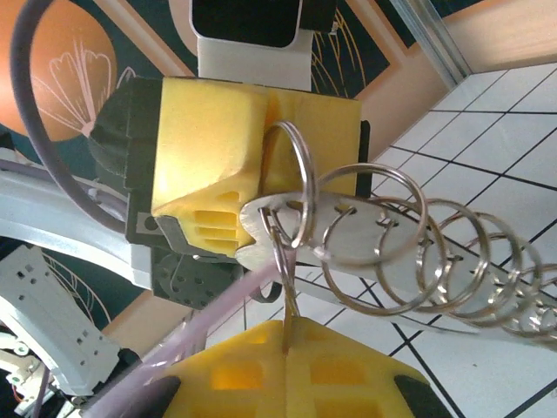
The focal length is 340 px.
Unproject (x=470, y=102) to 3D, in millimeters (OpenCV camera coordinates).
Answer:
(323, -185, 572)

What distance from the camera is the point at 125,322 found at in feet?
2.582

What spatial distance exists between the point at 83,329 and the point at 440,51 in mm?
766

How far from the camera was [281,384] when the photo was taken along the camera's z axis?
61 mm

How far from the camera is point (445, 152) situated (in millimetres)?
512

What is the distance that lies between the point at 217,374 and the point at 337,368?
0.081 ft

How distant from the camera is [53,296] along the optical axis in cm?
39.0

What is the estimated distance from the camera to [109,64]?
63.5cm

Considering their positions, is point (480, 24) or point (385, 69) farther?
point (385, 69)

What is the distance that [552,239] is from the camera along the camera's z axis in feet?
0.950

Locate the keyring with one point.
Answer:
[348, 239]

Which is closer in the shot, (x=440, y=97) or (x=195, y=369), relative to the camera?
(x=195, y=369)

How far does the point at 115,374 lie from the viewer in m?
0.448

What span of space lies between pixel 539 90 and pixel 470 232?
0.256 m

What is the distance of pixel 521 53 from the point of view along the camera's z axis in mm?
547

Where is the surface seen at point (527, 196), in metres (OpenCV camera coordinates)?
(0.251, -0.016, 0.342)

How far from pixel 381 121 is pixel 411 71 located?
113 millimetres

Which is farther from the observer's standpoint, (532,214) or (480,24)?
(480,24)
